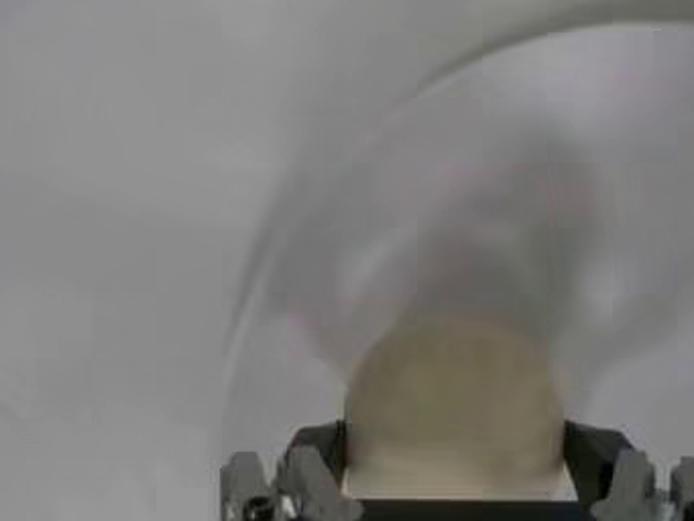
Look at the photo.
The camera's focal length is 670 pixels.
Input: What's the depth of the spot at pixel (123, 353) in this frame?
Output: approx. 0.275 m
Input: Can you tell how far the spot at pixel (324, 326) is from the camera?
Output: approx. 0.252 m
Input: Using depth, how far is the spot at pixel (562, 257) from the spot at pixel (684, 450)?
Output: approx. 0.091 m
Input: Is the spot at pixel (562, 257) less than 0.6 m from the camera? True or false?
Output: true
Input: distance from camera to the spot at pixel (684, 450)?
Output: approx. 0.247 m
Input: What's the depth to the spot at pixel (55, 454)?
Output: approx. 0.278 m
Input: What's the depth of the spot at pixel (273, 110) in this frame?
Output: approx. 0.268 m
